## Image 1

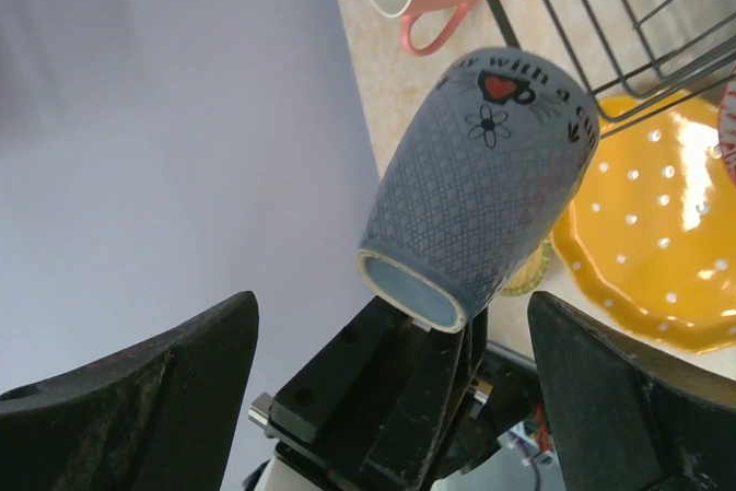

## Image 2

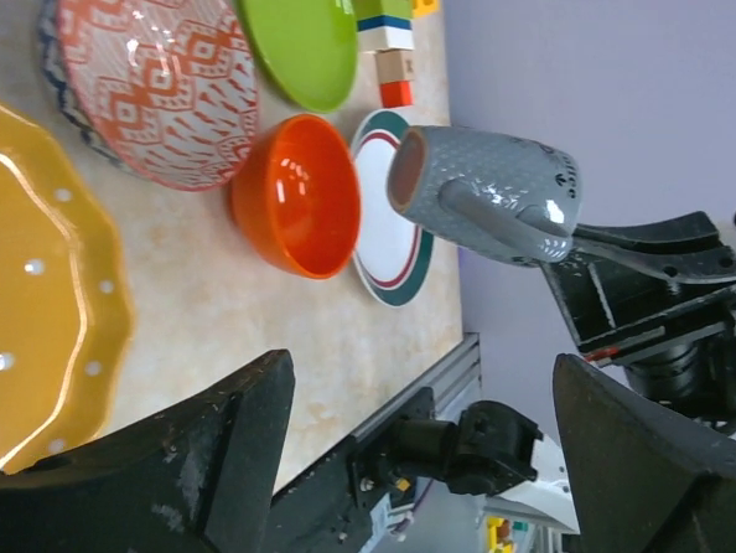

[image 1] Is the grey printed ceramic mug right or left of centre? right
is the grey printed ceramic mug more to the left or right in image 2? right
